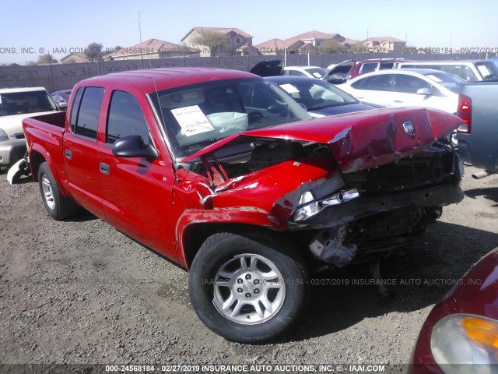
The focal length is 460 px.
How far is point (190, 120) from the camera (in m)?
3.752
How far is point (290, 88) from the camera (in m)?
8.203
